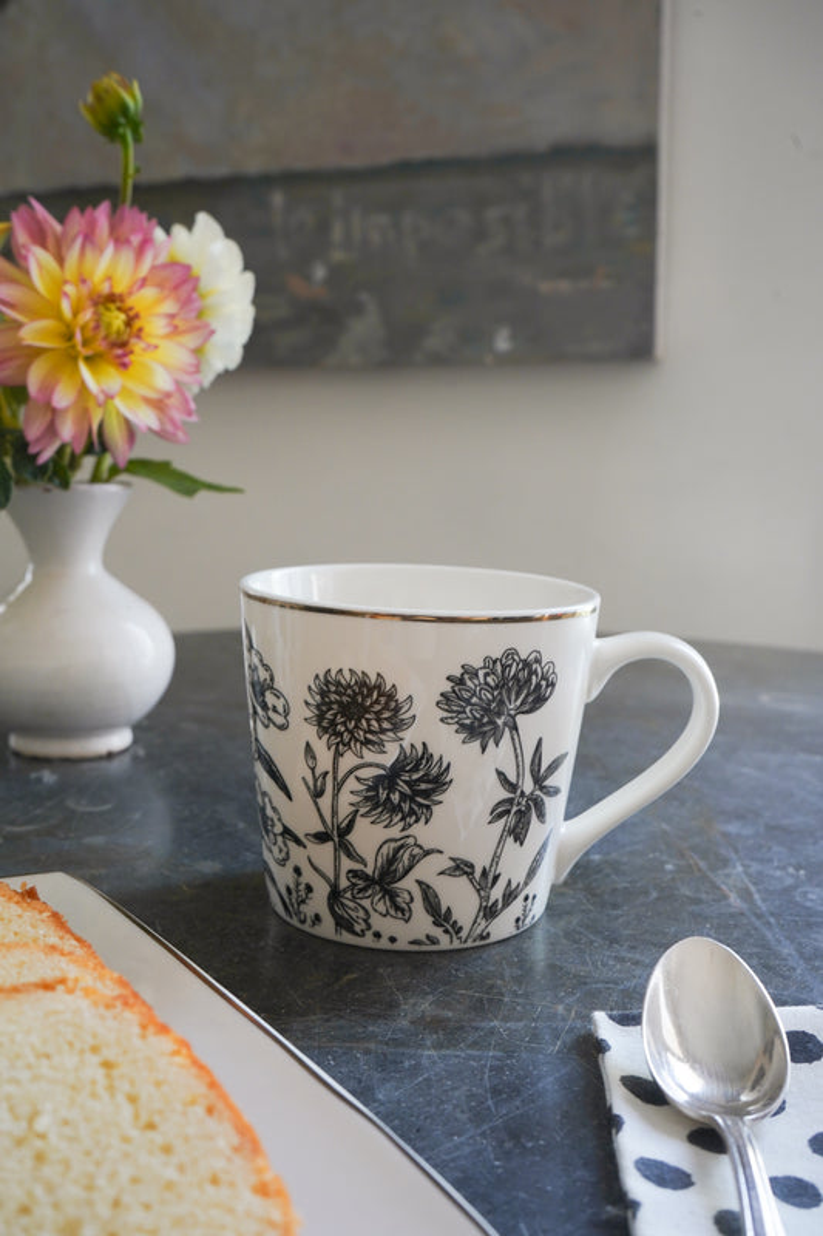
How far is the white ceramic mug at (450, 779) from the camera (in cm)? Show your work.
Edges: (249, 725), (717, 725)
True size ≈ 17.6 cm
Size in the image = 717 − 249 = 468 px
Focal length ≈ 1070 px
Distance = focal length × true size / size in the image = 1070 × 17.6 / 468 = 40.2 cm
